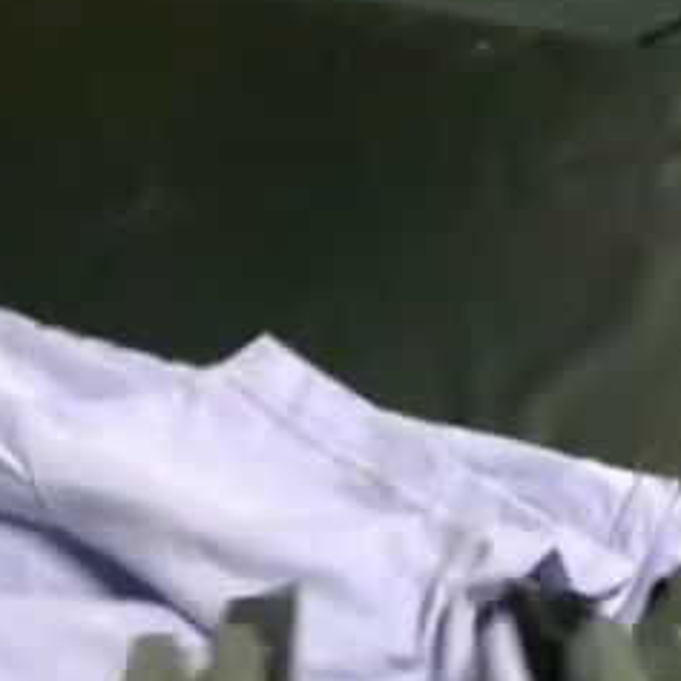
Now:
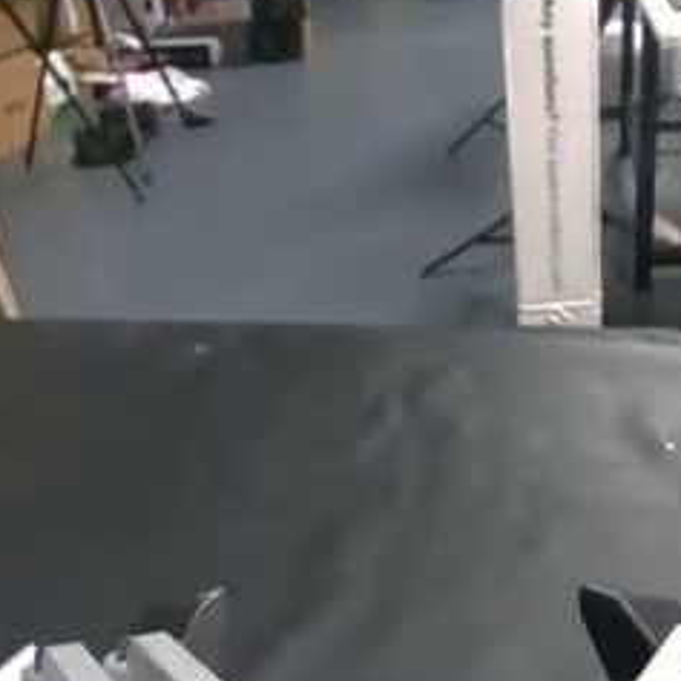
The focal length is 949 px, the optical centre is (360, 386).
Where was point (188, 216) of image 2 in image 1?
out of view
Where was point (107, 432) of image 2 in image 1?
[388, 114]
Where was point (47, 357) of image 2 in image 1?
[321, 28]
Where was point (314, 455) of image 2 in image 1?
[613, 175]
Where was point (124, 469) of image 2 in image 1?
[408, 154]
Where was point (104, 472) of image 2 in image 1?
[387, 153]
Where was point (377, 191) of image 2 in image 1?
out of view
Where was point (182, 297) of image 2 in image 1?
hidden
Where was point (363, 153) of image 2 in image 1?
out of view
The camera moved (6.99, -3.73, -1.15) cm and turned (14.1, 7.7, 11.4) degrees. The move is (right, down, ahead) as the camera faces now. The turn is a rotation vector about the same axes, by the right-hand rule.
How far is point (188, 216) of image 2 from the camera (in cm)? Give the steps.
Match in image 1: out of view, so can't triangulate
Depth ≈ 312.1 cm
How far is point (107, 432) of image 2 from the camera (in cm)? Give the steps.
Match in image 1: (388, 114)
Lens distortion: small
Corrected for the turn = (388, 114) rotated by (-14.1, -7.7, -11.4) degrees = (232, 365)
Disparity in x = 232 - 107 = 125 px
Pixels from centre = 232 - 360 = -128 px
Depth = (focal length · move right - pixels from centre · move ahead) / disparity = (949 · 6.99 - (-128) · (-1.15)) / 125 = (6633.51 - 147.2) / 125 = 6486.31 / 125 = 51.9 cm
